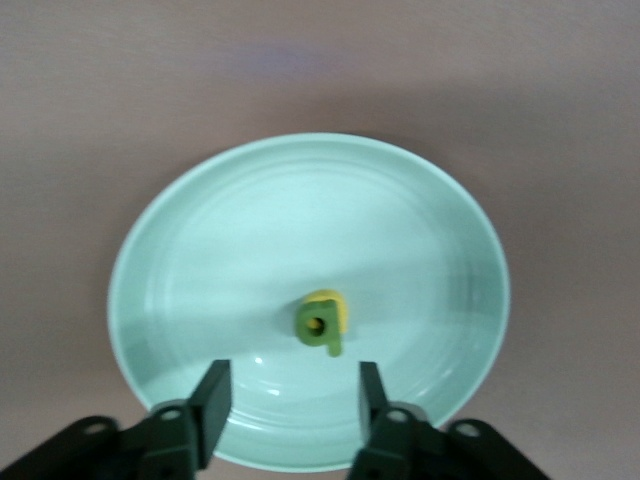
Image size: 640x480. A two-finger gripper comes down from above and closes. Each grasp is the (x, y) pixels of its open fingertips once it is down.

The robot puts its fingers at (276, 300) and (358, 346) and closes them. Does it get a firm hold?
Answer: Yes

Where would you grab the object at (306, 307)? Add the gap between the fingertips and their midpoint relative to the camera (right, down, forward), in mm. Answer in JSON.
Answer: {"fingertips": [[277, 329], [366, 316]], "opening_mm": 50, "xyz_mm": [0, 45, 214]}

